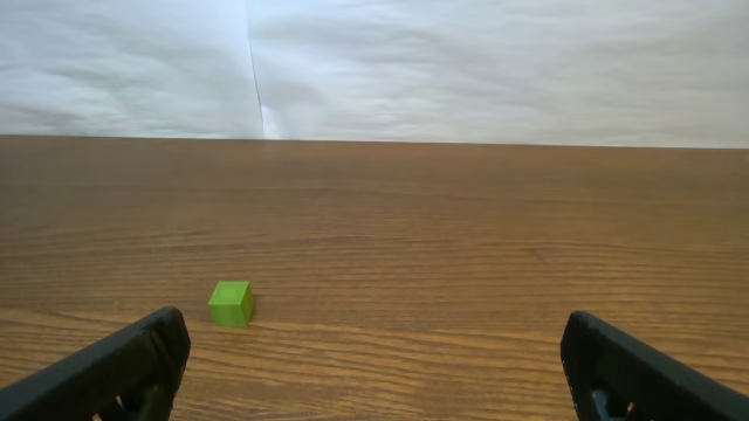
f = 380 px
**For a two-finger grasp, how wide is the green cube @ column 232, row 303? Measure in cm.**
Close to 3.5 cm.

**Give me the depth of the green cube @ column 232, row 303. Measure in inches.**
Looks like 12.1 in.

